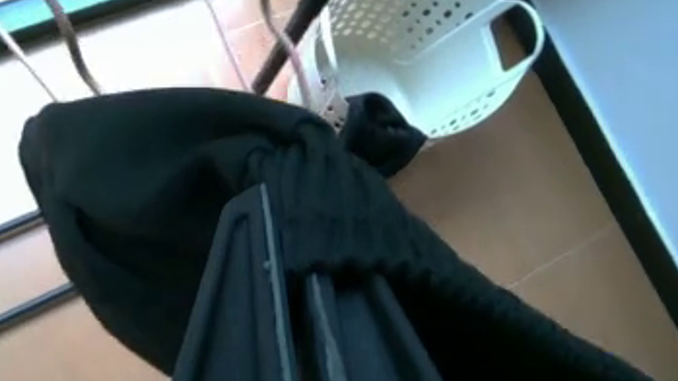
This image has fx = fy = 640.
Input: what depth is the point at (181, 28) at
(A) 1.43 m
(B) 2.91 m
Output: A
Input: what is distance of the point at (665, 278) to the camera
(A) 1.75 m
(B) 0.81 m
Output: A
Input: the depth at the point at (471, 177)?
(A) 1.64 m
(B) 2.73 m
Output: A
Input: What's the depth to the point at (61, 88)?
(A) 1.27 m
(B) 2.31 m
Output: A
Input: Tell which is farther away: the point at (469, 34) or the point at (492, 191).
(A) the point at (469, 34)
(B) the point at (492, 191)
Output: B
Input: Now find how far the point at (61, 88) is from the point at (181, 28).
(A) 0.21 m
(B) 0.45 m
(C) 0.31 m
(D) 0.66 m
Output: C
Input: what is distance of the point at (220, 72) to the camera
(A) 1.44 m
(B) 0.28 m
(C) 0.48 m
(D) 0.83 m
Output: A
